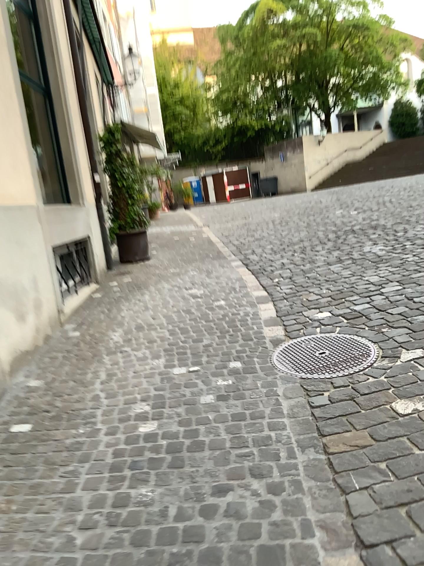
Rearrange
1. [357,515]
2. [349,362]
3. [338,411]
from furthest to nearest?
[349,362] > [338,411] > [357,515]

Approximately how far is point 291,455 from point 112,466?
0.86 m

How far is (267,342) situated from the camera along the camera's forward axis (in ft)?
11.9

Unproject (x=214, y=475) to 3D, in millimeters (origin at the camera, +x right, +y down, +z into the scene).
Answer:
(6, 878, 2133)

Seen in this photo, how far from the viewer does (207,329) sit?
13.1 feet

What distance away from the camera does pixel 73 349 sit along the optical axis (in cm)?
386

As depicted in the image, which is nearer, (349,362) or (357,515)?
(357,515)

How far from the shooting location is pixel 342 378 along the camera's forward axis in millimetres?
2869

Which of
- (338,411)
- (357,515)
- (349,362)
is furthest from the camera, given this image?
(349,362)

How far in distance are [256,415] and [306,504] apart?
72 cm

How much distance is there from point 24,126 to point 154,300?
81.2 inches

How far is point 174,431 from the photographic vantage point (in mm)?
2512

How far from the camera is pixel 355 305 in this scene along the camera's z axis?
4066 mm

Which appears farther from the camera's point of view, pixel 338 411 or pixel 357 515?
pixel 338 411

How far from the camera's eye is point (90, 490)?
6.98 feet

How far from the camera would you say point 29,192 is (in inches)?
156

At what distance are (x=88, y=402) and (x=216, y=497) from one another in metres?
1.24

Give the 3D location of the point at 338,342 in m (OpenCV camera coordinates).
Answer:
(0.90, 0.44, 3.38)

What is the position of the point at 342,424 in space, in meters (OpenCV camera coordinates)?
(0.66, 0.73, 2.41)

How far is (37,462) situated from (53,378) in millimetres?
1012

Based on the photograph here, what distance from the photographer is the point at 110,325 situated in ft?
14.3

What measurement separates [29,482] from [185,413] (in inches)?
34.1
